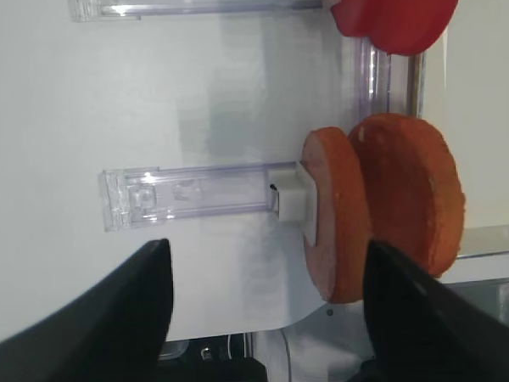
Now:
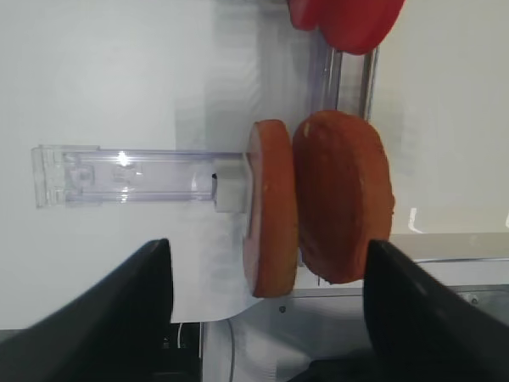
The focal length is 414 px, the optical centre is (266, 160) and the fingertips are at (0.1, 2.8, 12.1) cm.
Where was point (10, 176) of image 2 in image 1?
[78, 202]
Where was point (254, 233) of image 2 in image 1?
[323, 240]
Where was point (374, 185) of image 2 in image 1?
[444, 184]
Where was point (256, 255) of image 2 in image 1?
[331, 262]
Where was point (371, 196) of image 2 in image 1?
[442, 195]
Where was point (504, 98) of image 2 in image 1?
out of view
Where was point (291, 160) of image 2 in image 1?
[358, 166]
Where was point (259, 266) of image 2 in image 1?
[336, 273]
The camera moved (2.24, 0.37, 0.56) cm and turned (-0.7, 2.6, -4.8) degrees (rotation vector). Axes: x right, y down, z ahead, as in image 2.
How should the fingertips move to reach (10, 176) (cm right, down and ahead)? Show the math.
Same point in image 1: (78, 202)
Lens distortion: small
Without the rotation = (78, 202) rotated by (0.7, -2.6, 4.8) degrees = (52, 181)
Parallax in x = 52 - 10 = 42 px
Pixels from centre = 52 - 266 = -214 px
Depth = (focal length * move right - pixels from centre * move ahead) / parallax = (414 * 2.24 - (-214) * 0.56) / 42 = (927.36 - (-119.84)) / 42 = 1047.2 / 42 = 24.9 cm
Right of the camera ~ -15.2 cm
Down from the camera ~ 0.9 cm
Offset = (right, down, depth) - fingertips = (-15.2, 0.9, 24.9) - (0.1, 2.8, 12.1) = (-15.3, -1.9, 12.8) cm
If I closed now, would that point be between the fingertips? no
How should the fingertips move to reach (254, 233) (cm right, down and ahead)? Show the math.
Same point in image 1: (323, 240)
Lens distortion: small
Without the rotation = (323, 240) rotated by (0.7, -2.6, 4.8) degrees = (297, 238)
Parallax in x = 297 - 254 = 43 px
Pixels from centre = 297 - 266 = 31 px
Depth = (focal length * move right - pixels from centre * move ahead) / parallax = (414 * 2.24 - 31 * 0.56) / 43 = (927.36 - 17.36) / 43 = 910 / 43 = 21.2 cm
Right of the camera = (x - centre x) * depth / focal length = (254 - 266) * 21.2 / 414 = -0.6 cm
Down from the camera = (y - centre y) * depth / focal length = (233 - 160) * 21.2 / 414 = 3.7 cm
Offset = (right, down, depth) - fingertips = (-0.6, 3.7, 21.2) - (0.1, 2.8, 12.1) = (-0.7, 0.9, 9.1) cm
If I closed now, would that point be between the fingertips? no
